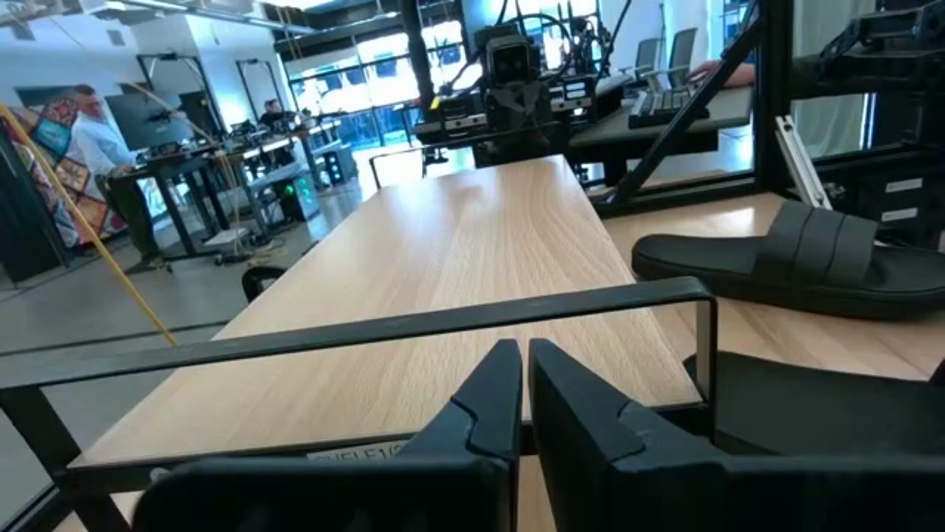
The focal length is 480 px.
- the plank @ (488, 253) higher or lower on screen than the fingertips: Higher.
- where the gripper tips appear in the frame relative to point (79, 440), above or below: Above.
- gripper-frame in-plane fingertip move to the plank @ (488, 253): 4 millimeters left; 34 millimeters down.
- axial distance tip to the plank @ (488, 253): 180 millimeters.
